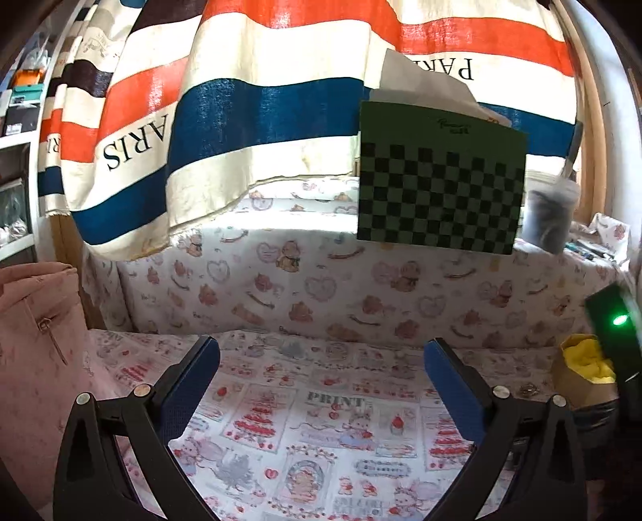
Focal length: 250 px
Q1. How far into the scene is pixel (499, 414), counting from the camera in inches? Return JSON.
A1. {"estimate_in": 1.9}

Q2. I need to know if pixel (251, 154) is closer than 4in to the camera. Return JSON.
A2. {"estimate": false}

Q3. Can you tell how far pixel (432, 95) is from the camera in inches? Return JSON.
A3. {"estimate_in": 7.0}

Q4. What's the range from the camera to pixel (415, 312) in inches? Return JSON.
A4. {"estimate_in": 10.7}

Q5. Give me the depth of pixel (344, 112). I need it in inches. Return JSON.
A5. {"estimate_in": 8.0}

